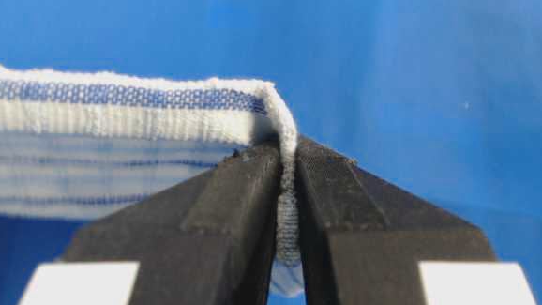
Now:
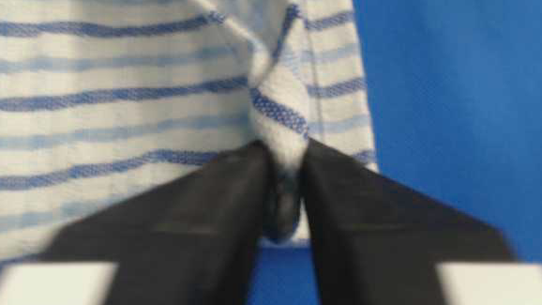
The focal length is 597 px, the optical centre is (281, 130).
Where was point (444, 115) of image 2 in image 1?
out of view
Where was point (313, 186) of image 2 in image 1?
on the gripper
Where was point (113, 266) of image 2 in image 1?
on the gripper
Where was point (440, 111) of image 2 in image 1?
out of view
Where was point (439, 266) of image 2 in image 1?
on the gripper
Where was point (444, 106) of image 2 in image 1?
out of view
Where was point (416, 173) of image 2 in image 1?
out of view
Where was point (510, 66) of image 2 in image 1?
out of view
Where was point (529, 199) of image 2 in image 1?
out of view
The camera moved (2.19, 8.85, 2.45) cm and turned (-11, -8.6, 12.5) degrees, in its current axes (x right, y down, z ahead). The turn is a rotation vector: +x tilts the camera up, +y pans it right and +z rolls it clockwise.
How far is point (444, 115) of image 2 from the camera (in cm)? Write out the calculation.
Match in image 1: out of view, so can't triangulate
Depth ≈ 21.4 cm
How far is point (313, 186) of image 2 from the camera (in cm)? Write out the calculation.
Match in image 1: it moves with the camera, so can't triangulate
Depth ≈ 13.1 cm
